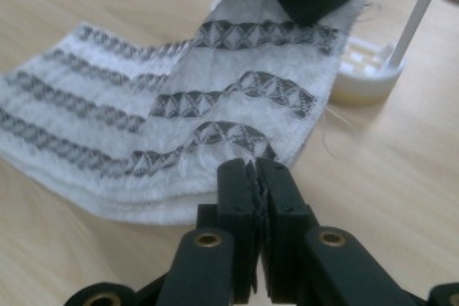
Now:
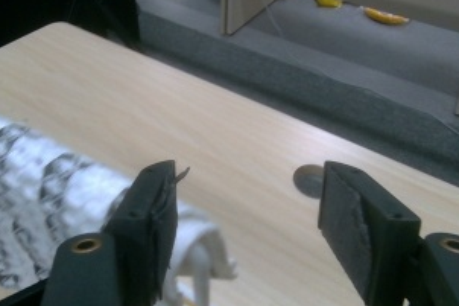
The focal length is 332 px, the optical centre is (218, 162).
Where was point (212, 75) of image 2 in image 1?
hidden
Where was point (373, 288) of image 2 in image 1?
on the gripper
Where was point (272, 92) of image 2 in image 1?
hidden
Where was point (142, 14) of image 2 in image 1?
out of view
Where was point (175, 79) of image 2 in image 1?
out of view
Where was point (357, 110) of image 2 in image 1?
hidden
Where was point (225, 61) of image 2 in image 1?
hidden
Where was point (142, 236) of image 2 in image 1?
on the gripper
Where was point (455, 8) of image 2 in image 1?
out of view
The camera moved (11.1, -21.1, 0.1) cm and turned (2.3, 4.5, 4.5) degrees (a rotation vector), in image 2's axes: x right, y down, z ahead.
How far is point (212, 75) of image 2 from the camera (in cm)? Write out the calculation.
In image 1: hidden, so can't triangulate
Depth by eye ≈ 154.5 cm
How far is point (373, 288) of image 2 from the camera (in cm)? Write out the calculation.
In image 1: it moves with the camera, so can't triangulate
Depth by eye ≈ 7.4 cm
